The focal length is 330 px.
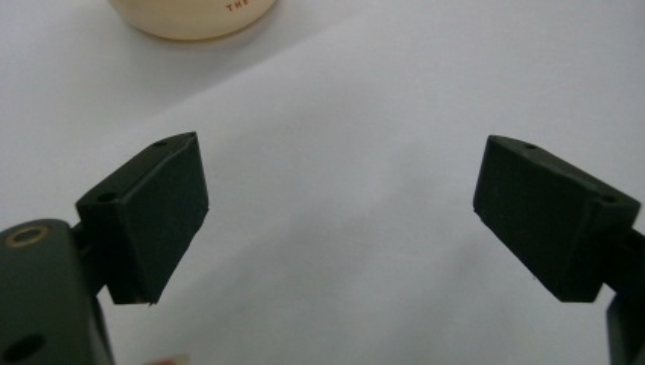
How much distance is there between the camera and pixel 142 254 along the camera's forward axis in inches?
2.73

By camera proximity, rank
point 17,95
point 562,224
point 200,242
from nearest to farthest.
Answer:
point 562,224
point 200,242
point 17,95

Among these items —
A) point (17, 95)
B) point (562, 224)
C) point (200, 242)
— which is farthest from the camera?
point (17, 95)

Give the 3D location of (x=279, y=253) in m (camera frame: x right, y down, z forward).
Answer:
(-0.017, 0.028, 0.131)

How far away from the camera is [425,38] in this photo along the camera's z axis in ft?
0.628

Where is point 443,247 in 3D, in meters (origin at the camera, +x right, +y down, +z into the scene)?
(0.049, 0.026, 0.133)

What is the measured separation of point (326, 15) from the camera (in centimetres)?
19.9

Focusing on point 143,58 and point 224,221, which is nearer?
point 224,221

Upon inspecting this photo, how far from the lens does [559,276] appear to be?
2.80 inches

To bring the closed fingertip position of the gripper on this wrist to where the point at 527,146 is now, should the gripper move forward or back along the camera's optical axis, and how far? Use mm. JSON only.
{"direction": "back", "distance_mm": 22}

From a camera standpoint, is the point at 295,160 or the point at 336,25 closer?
the point at 295,160

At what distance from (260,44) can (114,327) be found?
0.153m

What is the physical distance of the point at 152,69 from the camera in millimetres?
176

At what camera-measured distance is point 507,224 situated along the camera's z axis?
8.6cm

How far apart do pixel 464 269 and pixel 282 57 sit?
140mm

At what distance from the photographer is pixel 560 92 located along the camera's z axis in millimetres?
173

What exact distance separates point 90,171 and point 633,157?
25.0cm

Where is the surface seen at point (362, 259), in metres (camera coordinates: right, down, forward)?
(0.016, 0.030, 0.130)

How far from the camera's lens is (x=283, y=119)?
16.2cm

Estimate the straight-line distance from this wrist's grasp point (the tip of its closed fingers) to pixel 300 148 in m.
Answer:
0.050

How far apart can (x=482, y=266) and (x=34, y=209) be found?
185mm

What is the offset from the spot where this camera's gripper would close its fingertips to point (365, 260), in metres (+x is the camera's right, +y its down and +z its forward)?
(0.012, 0.035, 0.022)

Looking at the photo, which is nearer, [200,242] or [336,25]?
[200,242]

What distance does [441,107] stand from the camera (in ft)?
0.549

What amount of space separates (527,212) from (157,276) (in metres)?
0.088

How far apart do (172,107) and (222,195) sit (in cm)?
5.8

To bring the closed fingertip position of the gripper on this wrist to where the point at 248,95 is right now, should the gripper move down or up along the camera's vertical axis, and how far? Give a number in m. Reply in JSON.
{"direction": "up", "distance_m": 0.040}
